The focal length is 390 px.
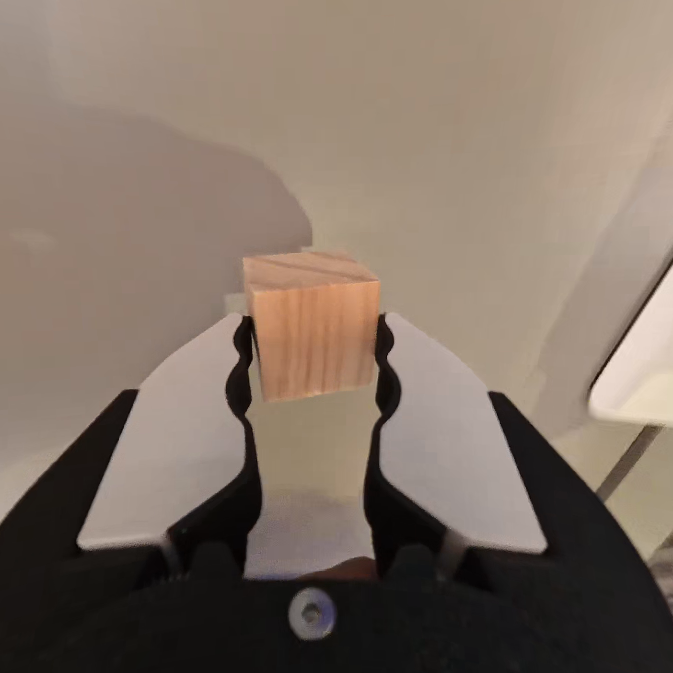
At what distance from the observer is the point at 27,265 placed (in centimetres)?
14.9

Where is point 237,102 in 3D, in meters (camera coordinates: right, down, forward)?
(-0.039, -0.090, 0.150)

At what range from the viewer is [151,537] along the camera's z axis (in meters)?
0.059

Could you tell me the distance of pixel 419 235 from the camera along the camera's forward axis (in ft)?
0.652

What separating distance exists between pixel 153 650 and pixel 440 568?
0.045 metres

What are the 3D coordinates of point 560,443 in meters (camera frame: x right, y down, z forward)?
(0.176, 0.087, 0.316)

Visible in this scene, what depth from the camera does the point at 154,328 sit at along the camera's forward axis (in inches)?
6.94

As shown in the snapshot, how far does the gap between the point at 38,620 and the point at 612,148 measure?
0.279 m

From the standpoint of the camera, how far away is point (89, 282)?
159 mm

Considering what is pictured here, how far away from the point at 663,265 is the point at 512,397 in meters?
0.125

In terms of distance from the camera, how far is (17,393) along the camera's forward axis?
0.555 feet

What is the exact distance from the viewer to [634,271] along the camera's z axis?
0.839ft

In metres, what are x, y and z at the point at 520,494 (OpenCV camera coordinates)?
(0.032, 0.028, 0.070)

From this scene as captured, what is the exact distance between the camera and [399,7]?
154 mm

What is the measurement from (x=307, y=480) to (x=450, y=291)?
0.148 m

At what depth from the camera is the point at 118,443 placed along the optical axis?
0.245 feet
